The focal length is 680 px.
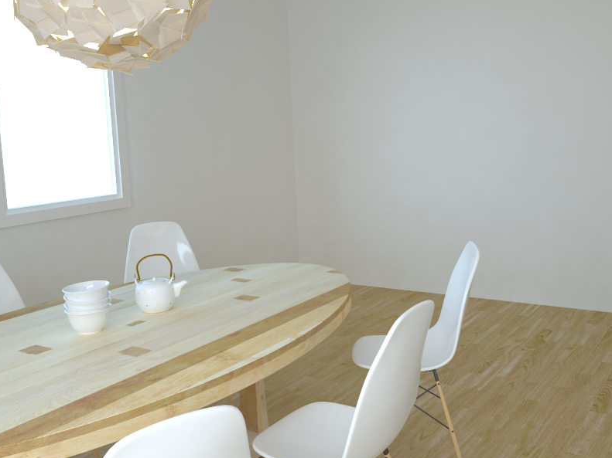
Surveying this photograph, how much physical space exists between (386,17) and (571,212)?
204 cm

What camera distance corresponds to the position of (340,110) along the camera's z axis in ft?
18.5

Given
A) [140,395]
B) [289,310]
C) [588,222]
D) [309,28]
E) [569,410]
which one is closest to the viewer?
[140,395]

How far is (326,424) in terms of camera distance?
7.13 feet

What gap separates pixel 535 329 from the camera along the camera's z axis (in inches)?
174

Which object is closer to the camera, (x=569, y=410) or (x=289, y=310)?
(x=289, y=310)

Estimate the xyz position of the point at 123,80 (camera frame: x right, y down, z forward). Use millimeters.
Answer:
(-1166, -951, 4386)

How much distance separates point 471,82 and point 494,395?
2482 millimetres

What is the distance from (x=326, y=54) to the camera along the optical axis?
563cm

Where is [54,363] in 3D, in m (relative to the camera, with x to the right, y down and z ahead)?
(-0.74, 0.39, 2.05)

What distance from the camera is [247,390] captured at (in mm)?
2948

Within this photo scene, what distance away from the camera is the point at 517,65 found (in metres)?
4.77

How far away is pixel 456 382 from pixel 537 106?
7.14 ft

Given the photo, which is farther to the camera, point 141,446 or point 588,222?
point 588,222

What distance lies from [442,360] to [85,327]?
129 cm

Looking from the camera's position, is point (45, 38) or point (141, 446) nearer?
point (141, 446)

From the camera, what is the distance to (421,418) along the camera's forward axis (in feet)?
10.6

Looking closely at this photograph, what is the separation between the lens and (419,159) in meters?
5.31

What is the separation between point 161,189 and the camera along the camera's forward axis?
185 inches

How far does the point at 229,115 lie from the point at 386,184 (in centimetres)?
136

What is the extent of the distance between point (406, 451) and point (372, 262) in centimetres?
286

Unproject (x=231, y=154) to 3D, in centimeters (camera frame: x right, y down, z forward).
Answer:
(-57, -57, 529)

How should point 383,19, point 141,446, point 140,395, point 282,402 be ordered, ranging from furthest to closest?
1. point 383,19
2. point 282,402
3. point 140,395
4. point 141,446
